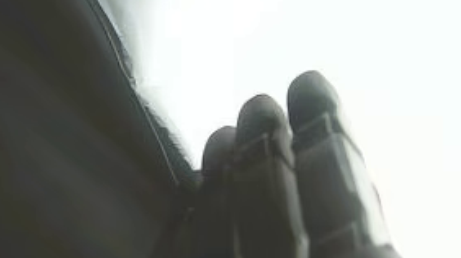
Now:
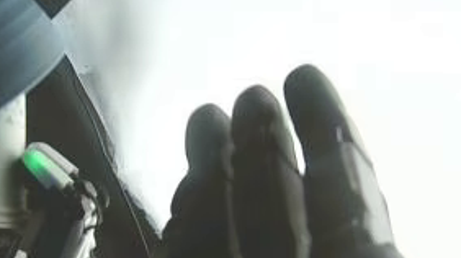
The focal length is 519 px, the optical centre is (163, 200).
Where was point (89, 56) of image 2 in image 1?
out of view
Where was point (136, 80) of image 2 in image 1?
out of view
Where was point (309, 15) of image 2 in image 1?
out of view
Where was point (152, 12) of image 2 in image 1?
out of view
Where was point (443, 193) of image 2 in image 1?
out of view
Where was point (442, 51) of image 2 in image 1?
out of view
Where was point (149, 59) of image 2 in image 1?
out of view
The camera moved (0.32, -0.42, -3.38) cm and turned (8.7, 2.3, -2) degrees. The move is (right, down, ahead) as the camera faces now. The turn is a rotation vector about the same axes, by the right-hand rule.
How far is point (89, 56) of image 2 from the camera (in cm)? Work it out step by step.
In image 1: out of view, so can't triangulate
Estimated depth ≈ 53.2 cm
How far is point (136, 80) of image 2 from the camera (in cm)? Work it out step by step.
In image 1: out of view, so can't triangulate
Estimated depth ≈ 51.6 cm
